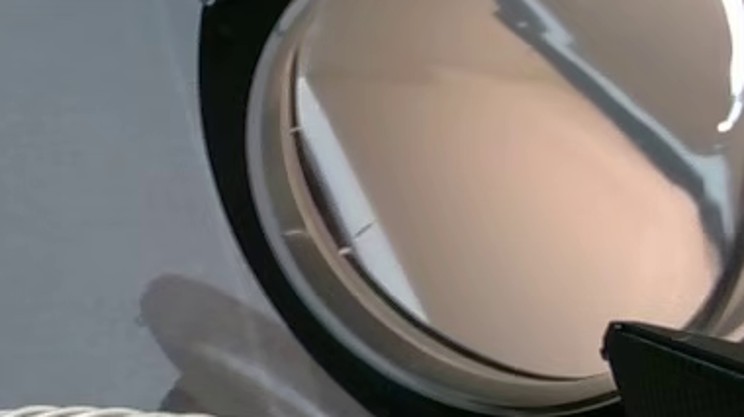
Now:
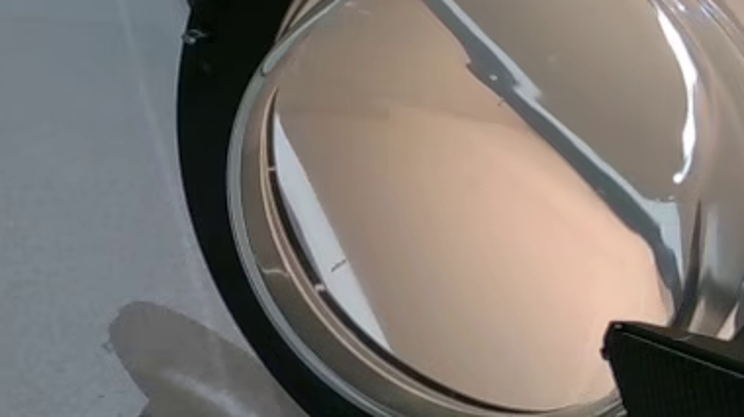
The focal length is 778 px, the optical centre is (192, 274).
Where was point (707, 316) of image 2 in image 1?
out of view
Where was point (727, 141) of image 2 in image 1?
out of view
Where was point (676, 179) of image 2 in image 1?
[721, 128]
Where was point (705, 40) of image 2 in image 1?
out of view
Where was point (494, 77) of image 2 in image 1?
[523, 24]
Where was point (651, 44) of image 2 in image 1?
out of view
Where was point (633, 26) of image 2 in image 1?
out of view
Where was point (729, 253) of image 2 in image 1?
out of view
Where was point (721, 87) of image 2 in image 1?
out of view
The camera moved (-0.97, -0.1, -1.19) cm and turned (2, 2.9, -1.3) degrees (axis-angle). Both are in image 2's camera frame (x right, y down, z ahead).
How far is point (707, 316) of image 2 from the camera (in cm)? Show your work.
In image 1: out of view, so can't triangulate
Estimated depth ≈ 33.2 cm
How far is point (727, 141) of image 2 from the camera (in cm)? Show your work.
In image 1: out of view, so can't triangulate
Estimated depth ≈ 31.4 cm
